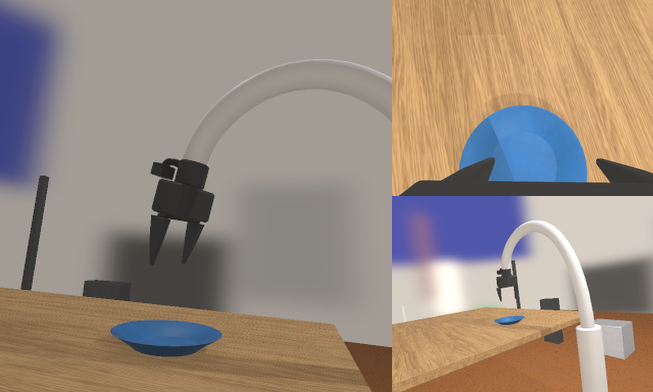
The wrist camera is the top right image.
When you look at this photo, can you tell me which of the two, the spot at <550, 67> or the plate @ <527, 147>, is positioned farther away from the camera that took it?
Between the spot at <550, 67> and the plate @ <527, 147>, the more distant from the lens is the spot at <550, 67>.
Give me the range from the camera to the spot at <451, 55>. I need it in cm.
The spot at <451, 55> is at a depth of 31.5 centimeters.
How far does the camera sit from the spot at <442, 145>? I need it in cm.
From the viewpoint of this photo, the spot at <442, 145> is 27.4 centimeters away.
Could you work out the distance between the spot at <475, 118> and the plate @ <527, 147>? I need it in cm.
As the crow flies, the spot at <475, 118> to the plate @ <527, 147> is 9.8 centimeters.
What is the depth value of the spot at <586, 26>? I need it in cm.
Along the camera's viewing axis, the spot at <586, 26> is 33.9 centimeters out.
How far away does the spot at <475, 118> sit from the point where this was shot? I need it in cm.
The range from the camera to the spot at <475, 118> is 28.7 centimeters.
